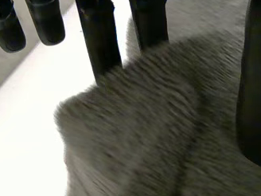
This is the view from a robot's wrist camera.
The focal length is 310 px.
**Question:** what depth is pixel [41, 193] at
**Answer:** ~32.3 cm

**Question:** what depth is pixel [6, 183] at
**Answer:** ~37.6 cm

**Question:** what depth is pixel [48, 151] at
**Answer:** ~37.2 cm

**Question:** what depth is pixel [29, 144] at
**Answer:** ~41.1 cm

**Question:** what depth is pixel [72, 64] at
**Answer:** ~51.9 cm

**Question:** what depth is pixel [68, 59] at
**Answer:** ~54.4 cm

